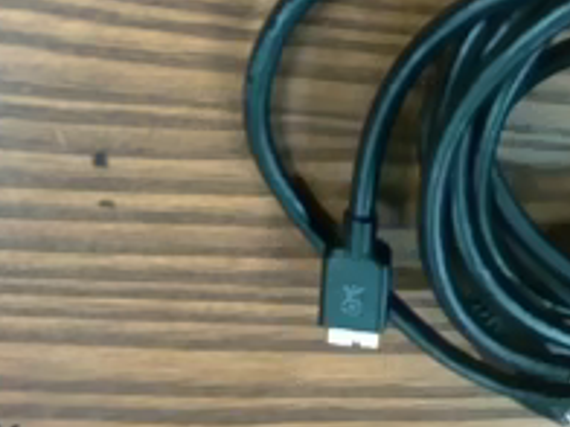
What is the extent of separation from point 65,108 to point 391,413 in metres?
0.114

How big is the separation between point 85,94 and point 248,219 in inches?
1.73

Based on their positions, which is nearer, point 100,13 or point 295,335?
point 100,13

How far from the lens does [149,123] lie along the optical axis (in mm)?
201

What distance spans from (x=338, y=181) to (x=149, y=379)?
67mm

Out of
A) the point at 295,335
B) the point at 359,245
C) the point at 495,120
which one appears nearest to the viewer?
the point at 495,120

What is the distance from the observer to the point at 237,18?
0.191 meters

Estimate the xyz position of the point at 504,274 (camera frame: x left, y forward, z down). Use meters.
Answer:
(-0.048, 0.200, 0.013)

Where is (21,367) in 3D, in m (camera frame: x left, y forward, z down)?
(0.057, 0.231, 0.034)

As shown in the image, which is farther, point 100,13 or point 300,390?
point 300,390

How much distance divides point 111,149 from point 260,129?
3.1cm

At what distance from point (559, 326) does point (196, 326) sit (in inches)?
3.30

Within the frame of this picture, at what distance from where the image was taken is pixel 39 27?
18.9 cm

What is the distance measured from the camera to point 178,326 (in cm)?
22.9

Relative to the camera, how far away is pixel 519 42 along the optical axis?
0.161m

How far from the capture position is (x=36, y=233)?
21.3 cm

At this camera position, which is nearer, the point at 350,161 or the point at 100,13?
the point at 100,13

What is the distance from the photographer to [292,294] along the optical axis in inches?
8.95

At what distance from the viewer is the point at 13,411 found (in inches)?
9.34

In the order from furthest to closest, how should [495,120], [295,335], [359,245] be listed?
[295,335] > [359,245] > [495,120]

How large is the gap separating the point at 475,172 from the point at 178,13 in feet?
0.216

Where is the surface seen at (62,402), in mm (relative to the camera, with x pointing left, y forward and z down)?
(50, 237, 43)

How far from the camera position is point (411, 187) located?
8.44 inches
